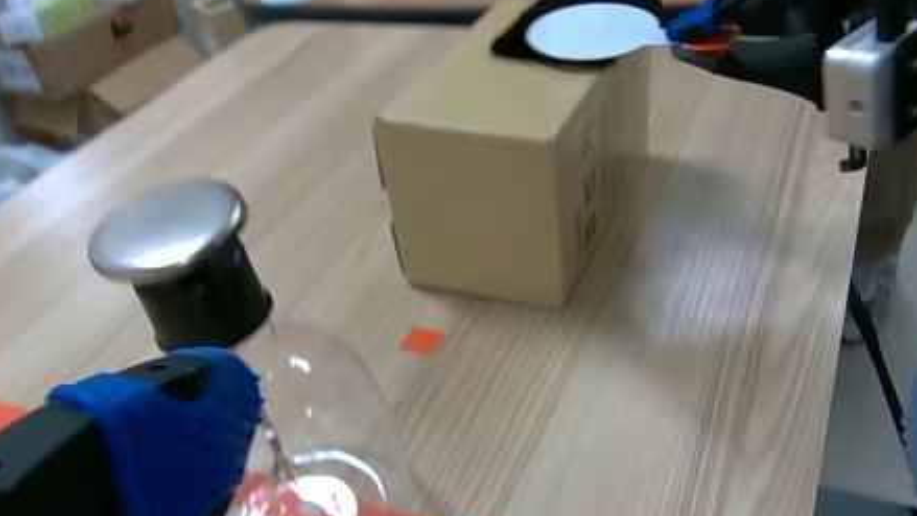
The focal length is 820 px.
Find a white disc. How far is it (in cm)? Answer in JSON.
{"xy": [588, 32], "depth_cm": 43.8}
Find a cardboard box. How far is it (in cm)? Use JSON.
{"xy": [508, 161], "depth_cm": 39.3}
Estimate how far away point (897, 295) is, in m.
1.558
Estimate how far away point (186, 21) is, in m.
2.275
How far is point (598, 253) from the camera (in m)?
0.481
